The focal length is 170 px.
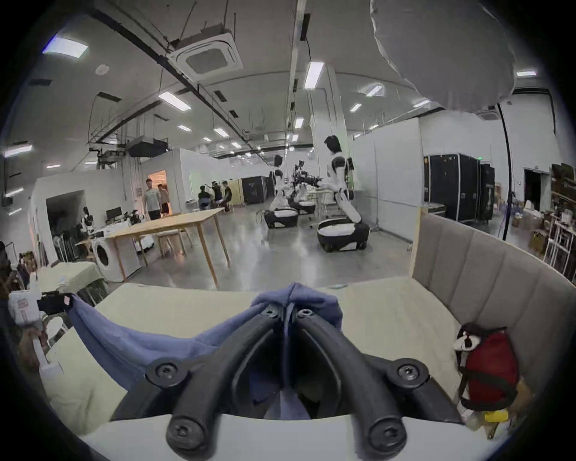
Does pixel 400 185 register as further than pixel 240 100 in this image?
No

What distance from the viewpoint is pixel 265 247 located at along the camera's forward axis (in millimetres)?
2746

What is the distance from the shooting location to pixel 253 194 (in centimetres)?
750.7

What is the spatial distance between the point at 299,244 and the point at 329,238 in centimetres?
65.2

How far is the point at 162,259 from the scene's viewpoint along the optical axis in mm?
2593

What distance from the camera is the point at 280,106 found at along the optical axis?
6.680m

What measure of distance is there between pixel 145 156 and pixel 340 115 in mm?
7504

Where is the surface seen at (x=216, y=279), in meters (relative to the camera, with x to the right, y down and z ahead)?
(-0.795, 0.543, 1.743)

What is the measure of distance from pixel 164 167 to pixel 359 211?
731.3 centimetres

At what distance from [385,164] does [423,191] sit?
83.1 centimetres

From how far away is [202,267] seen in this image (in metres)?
2.239

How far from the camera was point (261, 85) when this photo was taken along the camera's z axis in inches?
196.78

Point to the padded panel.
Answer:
(486, 280)

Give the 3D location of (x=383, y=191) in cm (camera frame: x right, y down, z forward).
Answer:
(160.1, -66.0, 251.4)

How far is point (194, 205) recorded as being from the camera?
6184 mm

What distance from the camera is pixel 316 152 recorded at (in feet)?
17.087

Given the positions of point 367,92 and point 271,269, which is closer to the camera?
point 271,269

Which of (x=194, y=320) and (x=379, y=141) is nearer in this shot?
(x=194, y=320)
